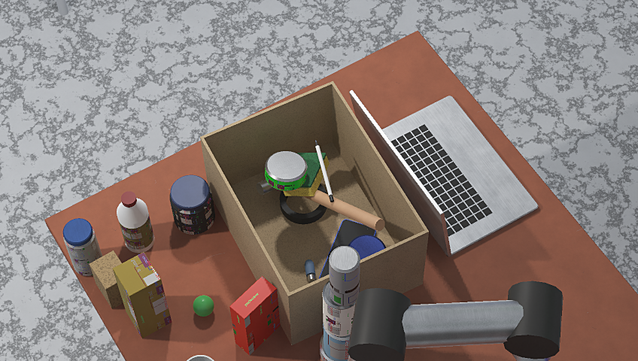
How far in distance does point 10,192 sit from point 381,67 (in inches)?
50.24

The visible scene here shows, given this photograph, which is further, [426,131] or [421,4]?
[421,4]

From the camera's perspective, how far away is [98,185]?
3702 mm

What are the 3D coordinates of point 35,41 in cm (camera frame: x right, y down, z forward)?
(-86.2, -42.2, 397.4)

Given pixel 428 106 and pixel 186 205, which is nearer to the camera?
pixel 186 205

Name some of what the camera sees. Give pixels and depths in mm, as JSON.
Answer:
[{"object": "laptop", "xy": [449, 173], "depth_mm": 2809}, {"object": "ball", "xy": [203, 305], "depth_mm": 2620}]

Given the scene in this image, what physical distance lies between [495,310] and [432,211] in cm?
67.0

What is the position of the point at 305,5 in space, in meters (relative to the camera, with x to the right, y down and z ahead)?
(-0.041, -0.540, 4.034)

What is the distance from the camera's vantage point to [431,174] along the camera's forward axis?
110.55 inches

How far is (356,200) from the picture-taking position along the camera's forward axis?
278.8 centimetres

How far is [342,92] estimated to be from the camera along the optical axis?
294.0cm

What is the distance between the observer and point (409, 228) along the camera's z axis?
2.587 metres

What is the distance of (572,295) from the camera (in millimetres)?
2667

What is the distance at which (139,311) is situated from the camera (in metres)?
2.535

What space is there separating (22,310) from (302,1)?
128.7cm

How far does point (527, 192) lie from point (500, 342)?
2.902 feet

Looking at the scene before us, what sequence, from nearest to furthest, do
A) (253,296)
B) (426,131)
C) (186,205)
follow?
(253,296)
(186,205)
(426,131)

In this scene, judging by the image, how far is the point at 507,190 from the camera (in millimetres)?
2786
